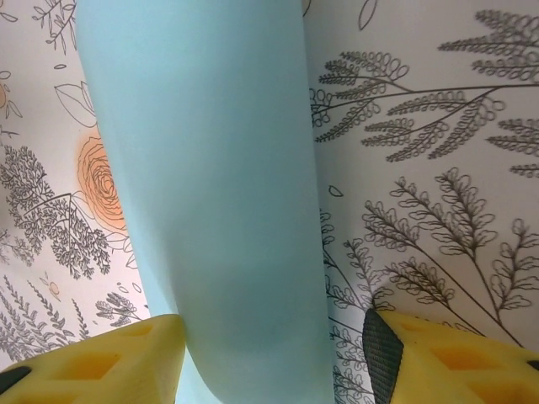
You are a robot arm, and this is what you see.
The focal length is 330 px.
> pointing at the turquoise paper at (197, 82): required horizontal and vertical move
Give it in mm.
Move the gripper 17 mm left and 65 mm up.
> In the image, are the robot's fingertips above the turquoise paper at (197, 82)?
No.
